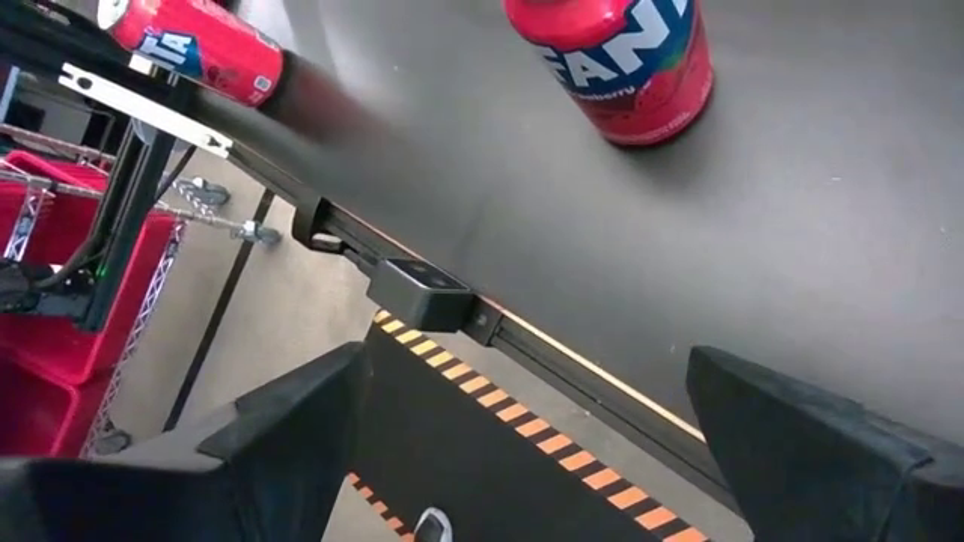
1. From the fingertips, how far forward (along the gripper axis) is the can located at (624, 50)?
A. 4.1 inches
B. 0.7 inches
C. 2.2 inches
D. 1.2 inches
A
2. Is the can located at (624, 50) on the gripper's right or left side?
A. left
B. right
B
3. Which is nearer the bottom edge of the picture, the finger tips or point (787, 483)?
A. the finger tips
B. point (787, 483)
B
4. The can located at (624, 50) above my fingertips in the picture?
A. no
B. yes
B
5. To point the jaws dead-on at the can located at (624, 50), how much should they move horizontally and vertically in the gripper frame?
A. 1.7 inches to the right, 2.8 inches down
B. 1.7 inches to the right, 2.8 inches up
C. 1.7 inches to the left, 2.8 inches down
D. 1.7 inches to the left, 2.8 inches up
B
